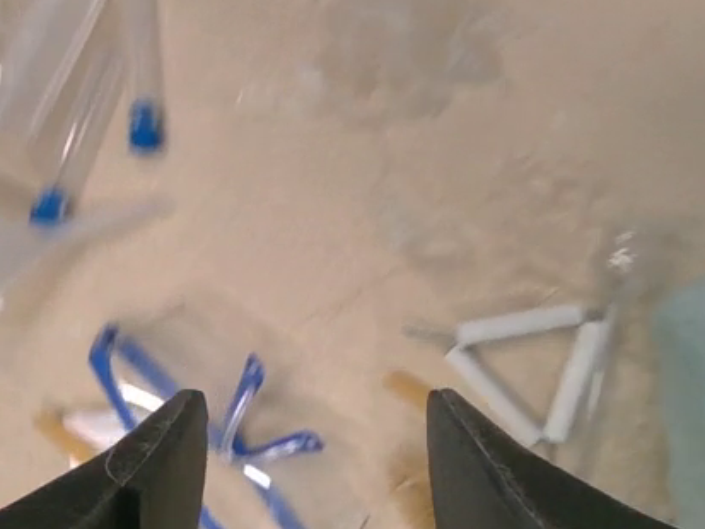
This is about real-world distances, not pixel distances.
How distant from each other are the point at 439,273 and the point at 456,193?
0.04 meters

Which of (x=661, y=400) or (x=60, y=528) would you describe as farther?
(x=661, y=400)

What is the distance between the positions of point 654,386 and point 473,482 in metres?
0.25

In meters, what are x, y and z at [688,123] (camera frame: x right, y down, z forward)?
(0.143, -0.059, 0.327)

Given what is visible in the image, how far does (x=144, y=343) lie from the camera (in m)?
0.33

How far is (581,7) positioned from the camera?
328mm

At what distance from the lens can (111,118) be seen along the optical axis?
0.33 m

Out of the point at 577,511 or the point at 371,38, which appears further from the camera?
the point at 371,38

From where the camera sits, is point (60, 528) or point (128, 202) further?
point (128, 202)

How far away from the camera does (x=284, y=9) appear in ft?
1.09

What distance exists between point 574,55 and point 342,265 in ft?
0.44

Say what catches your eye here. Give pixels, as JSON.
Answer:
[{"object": "blue-framed safety glasses", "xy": [222, 476]}]

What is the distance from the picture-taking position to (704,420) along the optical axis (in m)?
0.33

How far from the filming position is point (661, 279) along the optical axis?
1.072 feet

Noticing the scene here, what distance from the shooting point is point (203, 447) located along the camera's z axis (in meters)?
0.14

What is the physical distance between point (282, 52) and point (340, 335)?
0.13 meters

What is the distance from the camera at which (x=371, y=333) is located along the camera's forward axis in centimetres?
32.9

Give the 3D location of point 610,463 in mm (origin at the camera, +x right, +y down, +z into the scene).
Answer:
(114, 89, 326)
